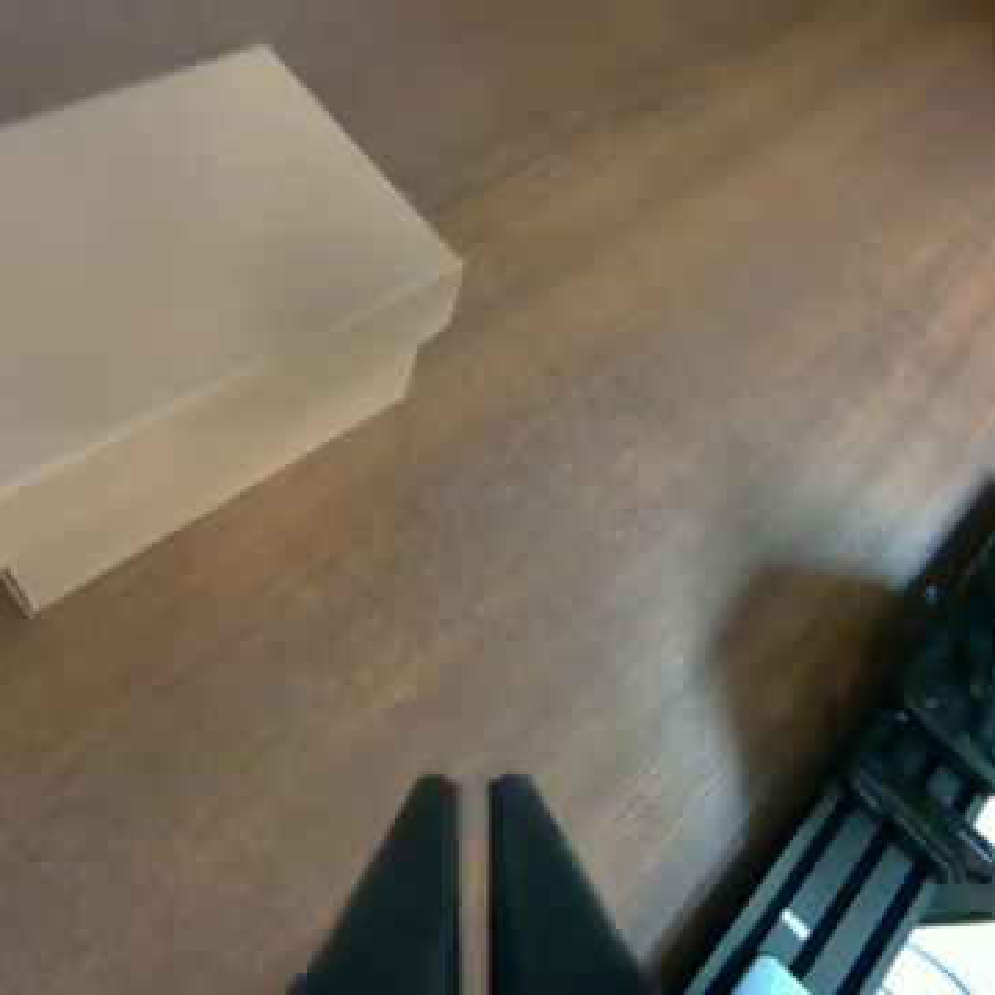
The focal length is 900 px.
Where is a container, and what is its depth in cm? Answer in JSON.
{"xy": [98, 291], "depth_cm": 30.2}
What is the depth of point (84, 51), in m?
0.482
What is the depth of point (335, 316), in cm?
32.2
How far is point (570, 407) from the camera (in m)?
0.460
